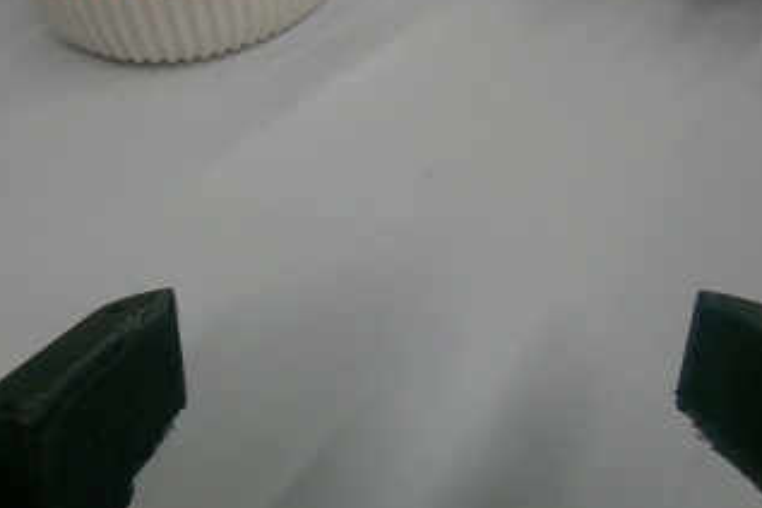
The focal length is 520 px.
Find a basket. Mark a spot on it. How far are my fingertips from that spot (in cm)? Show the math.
Where the fingertips would meet: pixel (429, 309), depth: about 11.4 cm
Basket: pixel (181, 15), depth: about 20.9 cm
Ahead = object depth - fingertip depth = 20.9 - 11.4 = 9.5 cm
Right of the fingertips: about -9.2 cm
Down from the fingertips: about -11.2 cm
Distance = sqrt(ahead^2 + right^2 + down^2) = sqrt(9.5^2 + (-9.2)^2 + (-11.2)^2) = 17.3 cm
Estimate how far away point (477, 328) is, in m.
0.158
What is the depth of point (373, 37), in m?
0.253
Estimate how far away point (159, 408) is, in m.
0.080
